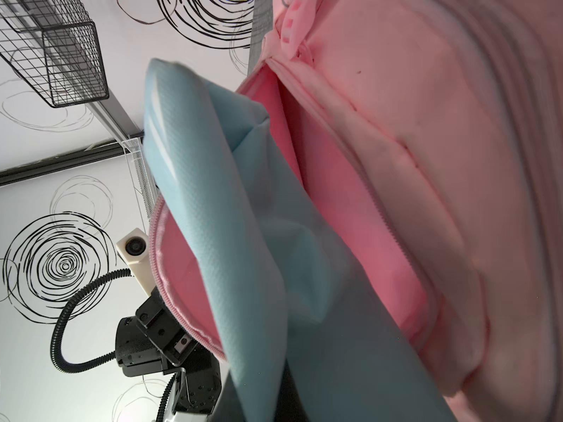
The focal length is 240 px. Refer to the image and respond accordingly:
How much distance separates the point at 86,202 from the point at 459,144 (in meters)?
0.945

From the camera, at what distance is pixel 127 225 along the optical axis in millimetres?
727

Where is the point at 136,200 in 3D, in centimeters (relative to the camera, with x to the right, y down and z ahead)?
(-49.3, -3.4, 75.0)

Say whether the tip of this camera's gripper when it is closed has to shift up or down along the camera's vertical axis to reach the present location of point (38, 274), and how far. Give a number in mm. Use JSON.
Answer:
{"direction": "down", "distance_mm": 133}

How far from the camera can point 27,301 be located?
0.627 metres

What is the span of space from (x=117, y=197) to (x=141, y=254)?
0.626 m

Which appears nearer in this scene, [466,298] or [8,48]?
[466,298]

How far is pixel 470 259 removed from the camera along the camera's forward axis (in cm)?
9.7

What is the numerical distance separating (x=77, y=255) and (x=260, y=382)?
2.929ft

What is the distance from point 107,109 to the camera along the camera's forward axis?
60.9cm

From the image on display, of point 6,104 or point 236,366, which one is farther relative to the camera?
point 6,104

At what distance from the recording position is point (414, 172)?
0.099 meters

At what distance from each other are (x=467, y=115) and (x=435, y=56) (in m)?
0.024

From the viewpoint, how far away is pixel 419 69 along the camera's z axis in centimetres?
9.8

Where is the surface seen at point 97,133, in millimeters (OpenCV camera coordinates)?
(-589, -232, 695)

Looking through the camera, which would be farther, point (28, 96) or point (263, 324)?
point (28, 96)

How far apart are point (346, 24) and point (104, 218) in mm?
861

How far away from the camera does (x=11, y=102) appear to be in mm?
493

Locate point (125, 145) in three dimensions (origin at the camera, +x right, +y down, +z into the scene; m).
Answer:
(-0.505, -0.199, 0.712)

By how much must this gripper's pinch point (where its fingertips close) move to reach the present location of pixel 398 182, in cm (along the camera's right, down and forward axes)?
(5.9, -6.1, 0.9)

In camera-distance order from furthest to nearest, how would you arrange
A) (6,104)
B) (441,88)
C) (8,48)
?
(6,104) > (8,48) > (441,88)

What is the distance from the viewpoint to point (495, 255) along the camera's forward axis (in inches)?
3.62

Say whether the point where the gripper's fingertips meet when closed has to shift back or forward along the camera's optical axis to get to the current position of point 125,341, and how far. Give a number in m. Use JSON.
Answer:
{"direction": "forward", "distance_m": 0.179}

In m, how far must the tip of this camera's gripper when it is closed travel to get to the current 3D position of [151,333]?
0.197

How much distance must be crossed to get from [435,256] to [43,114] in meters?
0.865

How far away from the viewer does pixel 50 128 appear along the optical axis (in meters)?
0.603

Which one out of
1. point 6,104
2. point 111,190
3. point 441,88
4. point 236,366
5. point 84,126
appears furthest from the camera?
point 111,190
